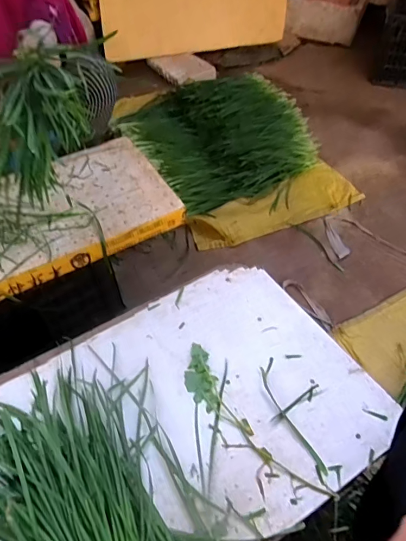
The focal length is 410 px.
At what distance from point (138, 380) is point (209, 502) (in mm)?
194

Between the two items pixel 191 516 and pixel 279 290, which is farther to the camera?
pixel 279 290

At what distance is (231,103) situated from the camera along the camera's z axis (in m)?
1.374

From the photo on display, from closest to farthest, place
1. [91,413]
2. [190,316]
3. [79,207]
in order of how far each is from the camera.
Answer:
[91,413] → [190,316] → [79,207]

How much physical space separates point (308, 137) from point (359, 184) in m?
0.231

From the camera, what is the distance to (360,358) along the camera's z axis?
909 mm

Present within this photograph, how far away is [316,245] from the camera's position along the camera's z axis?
112.2 cm

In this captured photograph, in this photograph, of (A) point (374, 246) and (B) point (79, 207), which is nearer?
(B) point (79, 207)

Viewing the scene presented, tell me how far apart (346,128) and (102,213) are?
963mm

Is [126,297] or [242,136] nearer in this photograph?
[126,297]

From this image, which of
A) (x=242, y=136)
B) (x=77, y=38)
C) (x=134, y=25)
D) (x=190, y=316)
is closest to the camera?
(x=190, y=316)

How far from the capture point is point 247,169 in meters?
1.286

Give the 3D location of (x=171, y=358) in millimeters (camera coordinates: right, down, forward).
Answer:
(-49, 135, 637)

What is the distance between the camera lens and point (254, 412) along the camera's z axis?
1.892ft

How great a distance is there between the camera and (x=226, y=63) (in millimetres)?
1787

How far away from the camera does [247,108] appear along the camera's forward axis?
1.357 metres

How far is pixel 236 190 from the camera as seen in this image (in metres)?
1.258

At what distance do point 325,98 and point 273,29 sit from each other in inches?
17.33

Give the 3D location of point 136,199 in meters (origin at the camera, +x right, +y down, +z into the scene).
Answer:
(-0.139, -0.148, 0.861)

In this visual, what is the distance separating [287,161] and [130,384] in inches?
36.67

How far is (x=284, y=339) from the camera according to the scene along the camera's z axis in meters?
0.651

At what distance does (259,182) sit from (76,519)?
101.6cm

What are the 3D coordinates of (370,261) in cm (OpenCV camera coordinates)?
(43.3, -2.3, 106.6)
